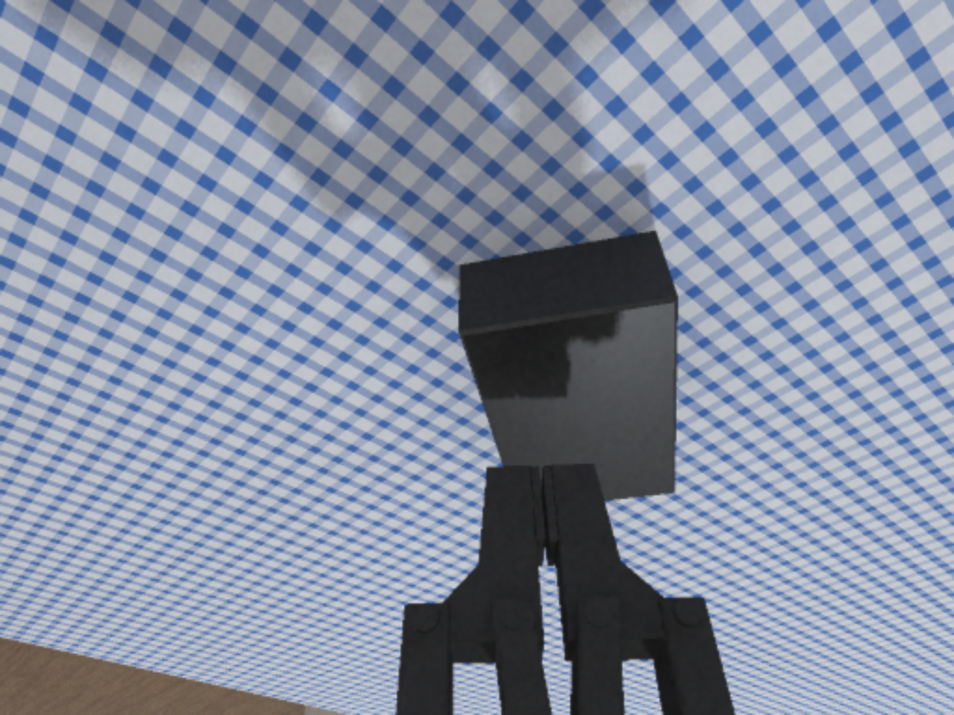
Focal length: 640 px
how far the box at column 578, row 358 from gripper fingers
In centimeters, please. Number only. 2.7
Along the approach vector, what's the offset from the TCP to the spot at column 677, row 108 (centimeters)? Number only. 4.0
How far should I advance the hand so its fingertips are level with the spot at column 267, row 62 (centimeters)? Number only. 4.1
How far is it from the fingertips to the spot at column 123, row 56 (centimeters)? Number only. 11.0
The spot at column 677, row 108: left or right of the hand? right
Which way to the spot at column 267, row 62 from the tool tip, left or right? left
